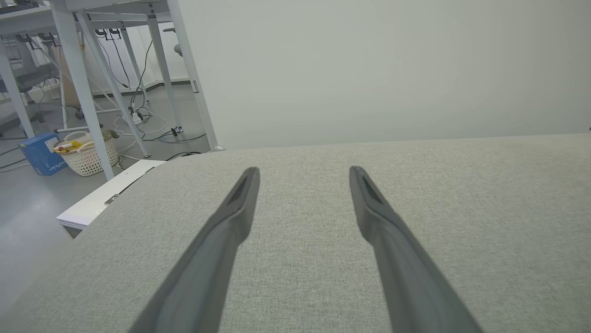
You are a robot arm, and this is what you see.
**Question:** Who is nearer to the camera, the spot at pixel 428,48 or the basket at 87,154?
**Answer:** spot at pixel 428,48

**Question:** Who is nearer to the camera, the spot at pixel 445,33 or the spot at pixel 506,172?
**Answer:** spot at pixel 506,172

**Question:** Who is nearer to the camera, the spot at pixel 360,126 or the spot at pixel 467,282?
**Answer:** spot at pixel 467,282

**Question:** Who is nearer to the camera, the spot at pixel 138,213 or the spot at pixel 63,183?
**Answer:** spot at pixel 138,213

